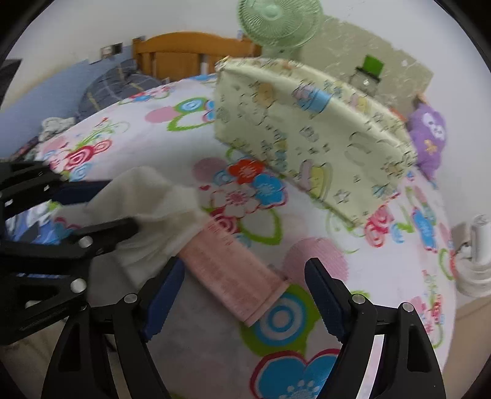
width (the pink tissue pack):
3.7 cm
